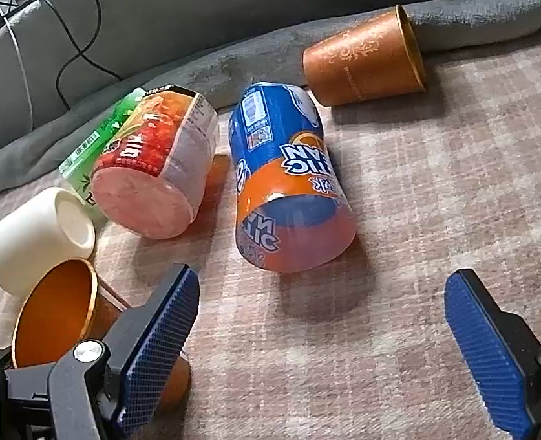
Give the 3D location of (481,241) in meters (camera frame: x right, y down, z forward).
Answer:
(0.113, 0.014, 0.195)

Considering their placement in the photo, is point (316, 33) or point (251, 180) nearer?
point (251, 180)

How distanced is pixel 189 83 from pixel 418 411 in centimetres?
34.4

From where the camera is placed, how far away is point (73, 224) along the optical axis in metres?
0.32

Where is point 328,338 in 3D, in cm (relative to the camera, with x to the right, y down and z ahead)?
(2.9, 6.3, 20.2)

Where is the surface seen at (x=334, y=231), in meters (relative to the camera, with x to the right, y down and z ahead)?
(0.034, 0.006, 0.212)

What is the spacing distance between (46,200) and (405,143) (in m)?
0.29

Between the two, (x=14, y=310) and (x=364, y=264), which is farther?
(x=14, y=310)

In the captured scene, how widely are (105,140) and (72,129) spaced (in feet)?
0.52

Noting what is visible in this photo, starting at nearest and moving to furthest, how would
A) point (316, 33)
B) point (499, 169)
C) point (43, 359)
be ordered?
point (43, 359)
point (499, 169)
point (316, 33)

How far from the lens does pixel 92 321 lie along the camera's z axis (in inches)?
6.12

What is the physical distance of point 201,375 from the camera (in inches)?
8.61

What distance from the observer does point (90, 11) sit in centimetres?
36.3

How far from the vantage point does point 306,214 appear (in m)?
0.20

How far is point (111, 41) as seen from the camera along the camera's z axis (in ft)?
1.28

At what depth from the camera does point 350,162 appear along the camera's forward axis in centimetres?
27.3

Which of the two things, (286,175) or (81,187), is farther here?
(81,187)

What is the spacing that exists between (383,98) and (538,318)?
20.9 centimetres

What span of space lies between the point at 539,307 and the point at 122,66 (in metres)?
0.45

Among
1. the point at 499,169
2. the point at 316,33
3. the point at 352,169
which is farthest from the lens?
the point at 316,33

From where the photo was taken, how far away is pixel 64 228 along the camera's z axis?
0.30 meters

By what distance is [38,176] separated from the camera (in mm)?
491

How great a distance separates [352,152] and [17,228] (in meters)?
0.28
